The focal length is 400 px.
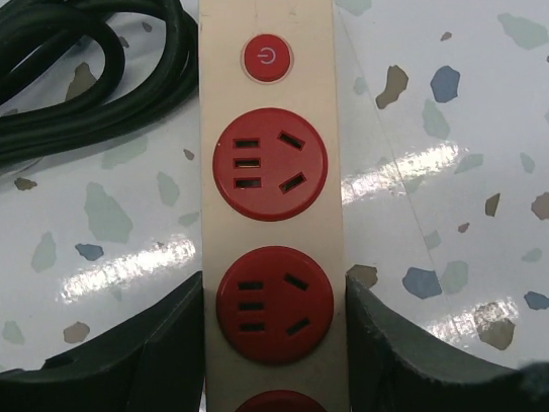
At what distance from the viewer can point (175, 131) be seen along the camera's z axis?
162 millimetres

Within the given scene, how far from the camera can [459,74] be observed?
15.9 cm

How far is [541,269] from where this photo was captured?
14.9cm

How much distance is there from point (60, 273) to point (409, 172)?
0.474 ft

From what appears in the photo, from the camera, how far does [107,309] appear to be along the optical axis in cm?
15.6

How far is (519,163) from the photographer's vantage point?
0.15 metres

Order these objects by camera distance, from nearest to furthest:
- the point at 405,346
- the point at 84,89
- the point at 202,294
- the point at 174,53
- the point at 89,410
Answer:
1. the point at 89,410
2. the point at 405,346
3. the point at 202,294
4. the point at 174,53
5. the point at 84,89

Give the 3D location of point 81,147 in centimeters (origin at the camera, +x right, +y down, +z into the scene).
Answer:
(-7.8, -2.4, 16.4)

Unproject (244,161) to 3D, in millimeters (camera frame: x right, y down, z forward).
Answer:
(-9, -14, 127)

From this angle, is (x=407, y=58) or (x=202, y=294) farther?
(x=407, y=58)

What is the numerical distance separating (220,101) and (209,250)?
48 millimetres

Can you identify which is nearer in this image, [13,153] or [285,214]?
[285,214]

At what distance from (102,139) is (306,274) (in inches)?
3.75

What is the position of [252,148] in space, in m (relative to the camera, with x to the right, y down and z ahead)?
(-0.007, -0.018, 0.126)

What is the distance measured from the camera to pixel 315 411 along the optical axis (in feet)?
0.39

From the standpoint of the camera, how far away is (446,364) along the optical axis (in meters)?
0.07

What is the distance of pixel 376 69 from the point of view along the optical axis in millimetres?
161

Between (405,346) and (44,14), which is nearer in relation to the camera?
(405,346)

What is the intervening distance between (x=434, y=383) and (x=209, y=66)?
0.12 metres

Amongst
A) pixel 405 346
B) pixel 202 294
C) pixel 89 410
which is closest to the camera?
pixel 89 410

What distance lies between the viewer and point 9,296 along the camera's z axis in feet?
0.52

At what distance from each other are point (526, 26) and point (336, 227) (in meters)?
0.12

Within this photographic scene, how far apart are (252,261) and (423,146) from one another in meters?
0.09
